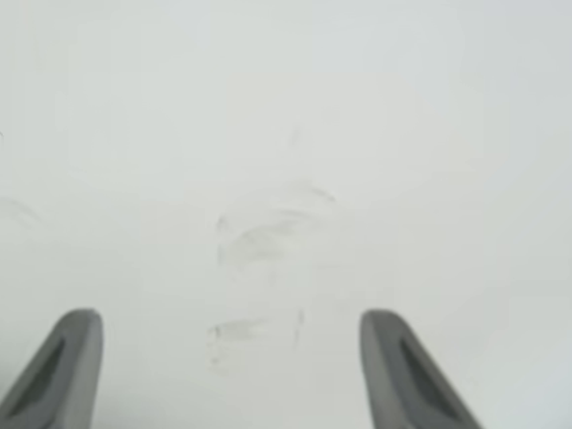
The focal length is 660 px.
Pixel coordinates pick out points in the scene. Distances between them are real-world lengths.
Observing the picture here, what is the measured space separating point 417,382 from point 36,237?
0.416 metres

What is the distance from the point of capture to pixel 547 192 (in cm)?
53.4

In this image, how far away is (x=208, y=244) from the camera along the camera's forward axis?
0.490 meters

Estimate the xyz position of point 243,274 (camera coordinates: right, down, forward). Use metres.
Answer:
(-0.034, 0.046, 0.510)

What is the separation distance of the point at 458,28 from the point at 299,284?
0.705 feet

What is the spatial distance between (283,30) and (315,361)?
281 mm

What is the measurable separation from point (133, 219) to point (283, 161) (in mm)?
115

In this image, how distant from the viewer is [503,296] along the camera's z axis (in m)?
0.579

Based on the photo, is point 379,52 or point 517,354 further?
point 517,354

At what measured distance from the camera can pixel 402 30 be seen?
17.72 inches

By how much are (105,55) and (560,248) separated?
393 millimetres

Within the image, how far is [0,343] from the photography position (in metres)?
0.492

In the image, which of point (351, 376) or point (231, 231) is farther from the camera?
point (351, 376)

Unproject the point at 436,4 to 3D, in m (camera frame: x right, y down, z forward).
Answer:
(0.095, -0.133, 0.448)

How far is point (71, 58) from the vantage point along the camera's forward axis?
40.9 centimetres

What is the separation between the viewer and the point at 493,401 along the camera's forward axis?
2.112 feet

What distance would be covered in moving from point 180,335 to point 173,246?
8.6cm

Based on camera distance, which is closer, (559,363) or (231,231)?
(231,231)

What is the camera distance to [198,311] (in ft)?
1.697

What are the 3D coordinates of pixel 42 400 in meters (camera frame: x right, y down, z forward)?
(-0.031, 0.024, 0.080)

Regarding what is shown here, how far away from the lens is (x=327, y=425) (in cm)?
61.1
